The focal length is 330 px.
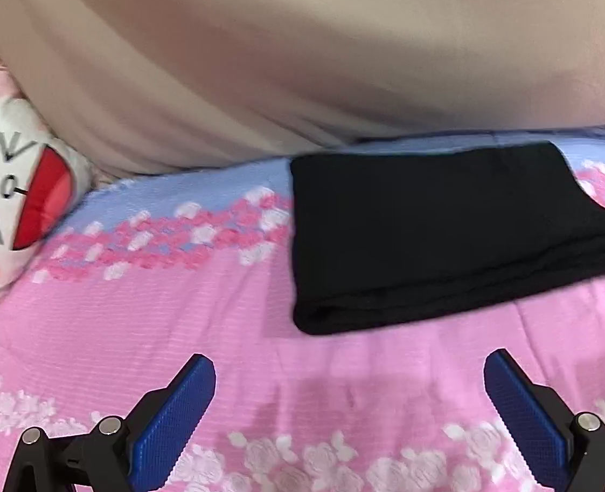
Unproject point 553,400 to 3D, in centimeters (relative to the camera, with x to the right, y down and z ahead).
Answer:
(6.7, 4.2, 6.3)

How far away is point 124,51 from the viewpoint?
0.33 metres

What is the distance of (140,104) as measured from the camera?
15.57 inches

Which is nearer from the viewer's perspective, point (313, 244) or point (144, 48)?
point (313, 244)

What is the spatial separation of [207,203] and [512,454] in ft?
1.41

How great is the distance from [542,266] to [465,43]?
0.23 meters

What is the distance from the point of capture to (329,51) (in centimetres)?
29.5

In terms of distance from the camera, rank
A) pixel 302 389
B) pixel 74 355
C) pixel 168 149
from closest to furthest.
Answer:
pixel 302 389 → pixel 74 355 → pixel 168 149

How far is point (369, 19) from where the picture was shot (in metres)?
0.26

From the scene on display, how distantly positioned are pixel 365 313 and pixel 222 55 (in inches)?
12.10

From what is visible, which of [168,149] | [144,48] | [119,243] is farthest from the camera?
[168,149]

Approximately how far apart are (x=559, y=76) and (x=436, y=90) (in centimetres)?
16.3

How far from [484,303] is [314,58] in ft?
0.94

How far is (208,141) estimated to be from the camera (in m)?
0.45

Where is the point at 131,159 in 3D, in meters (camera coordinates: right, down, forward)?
(-0.294, -0.146, 0.496)

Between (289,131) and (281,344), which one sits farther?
(289,131)

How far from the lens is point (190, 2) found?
257 mm

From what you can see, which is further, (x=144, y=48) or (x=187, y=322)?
(x=144, y=48)

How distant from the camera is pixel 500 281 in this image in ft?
0.71

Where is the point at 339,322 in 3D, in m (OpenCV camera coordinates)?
(0.026, 0.056, 0.235)

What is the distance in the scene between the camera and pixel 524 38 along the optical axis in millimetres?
237

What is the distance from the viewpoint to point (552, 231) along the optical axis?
0.21m

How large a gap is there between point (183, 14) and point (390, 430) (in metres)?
0.42
